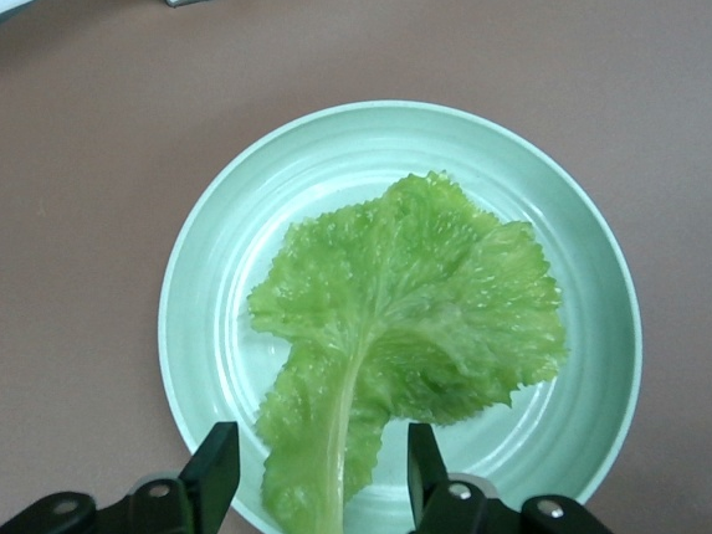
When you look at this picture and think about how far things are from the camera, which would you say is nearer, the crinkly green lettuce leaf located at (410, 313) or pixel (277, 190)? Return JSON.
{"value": "crinkly green lettuce leaf located at (410, 313)"}
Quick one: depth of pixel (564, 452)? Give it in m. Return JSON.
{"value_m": 0.196}
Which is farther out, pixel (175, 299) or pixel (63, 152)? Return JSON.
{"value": "pixel (63, 152)"}
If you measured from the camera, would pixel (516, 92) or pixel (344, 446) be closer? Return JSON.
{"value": "pixel (344, 446)"}
